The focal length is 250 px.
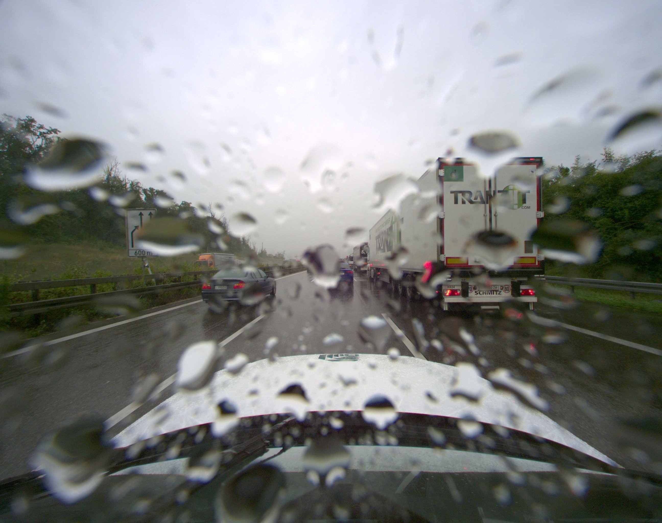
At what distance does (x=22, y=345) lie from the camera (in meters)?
5.26

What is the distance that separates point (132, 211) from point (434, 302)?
1208 cm

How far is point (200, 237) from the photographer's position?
11.3 metres

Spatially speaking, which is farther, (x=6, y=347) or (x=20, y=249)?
(x=20, y=249)

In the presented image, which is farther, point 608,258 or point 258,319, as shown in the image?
point 608,258

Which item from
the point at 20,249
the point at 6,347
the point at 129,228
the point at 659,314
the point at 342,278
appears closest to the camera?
the point at 6,347

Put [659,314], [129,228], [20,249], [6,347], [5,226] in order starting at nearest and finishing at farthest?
[6,347]
[659,314]
[129,228]
[20,249]
[5,226]

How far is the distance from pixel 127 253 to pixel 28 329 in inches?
206

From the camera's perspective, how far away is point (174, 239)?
1087 centimetres

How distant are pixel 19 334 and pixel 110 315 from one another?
2.01m

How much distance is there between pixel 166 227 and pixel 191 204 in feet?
4.60

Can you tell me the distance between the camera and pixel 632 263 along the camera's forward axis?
10.9 m

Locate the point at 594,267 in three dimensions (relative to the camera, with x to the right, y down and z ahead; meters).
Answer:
(13.35, 0.37, 12.79)

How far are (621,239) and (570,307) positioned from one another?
8899mm

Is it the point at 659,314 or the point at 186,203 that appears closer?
the point at 659,314

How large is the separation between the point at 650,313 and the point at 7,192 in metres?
78.0

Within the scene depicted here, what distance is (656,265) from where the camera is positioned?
10301 millimetres

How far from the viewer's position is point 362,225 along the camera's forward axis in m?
31.0

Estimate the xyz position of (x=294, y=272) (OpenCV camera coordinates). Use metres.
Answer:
(-6.17, 1.83, 37.48)

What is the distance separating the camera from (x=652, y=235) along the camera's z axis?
10.3 meters

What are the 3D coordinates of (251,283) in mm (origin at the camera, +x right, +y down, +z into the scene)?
(-2723, 733, 8022)

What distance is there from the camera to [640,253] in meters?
10.4

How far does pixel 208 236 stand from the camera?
11375 millimetres
